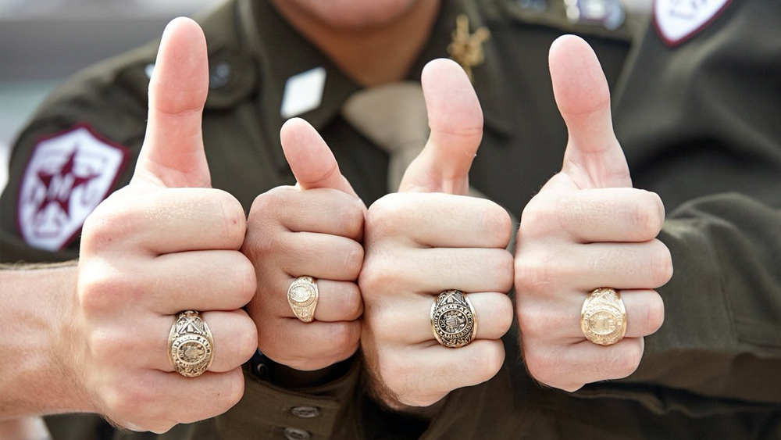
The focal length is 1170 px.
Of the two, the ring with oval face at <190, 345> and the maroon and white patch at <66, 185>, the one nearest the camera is the ring with oval face.
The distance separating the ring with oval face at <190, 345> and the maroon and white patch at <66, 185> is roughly 22.6 cm.
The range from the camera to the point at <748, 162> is 57.9 cm.
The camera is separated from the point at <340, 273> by 46.3 cm.
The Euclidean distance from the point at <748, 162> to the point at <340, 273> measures 23.5 cm.
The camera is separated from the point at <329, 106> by 68.3 cm.
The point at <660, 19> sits 64.1 cm from the camera.
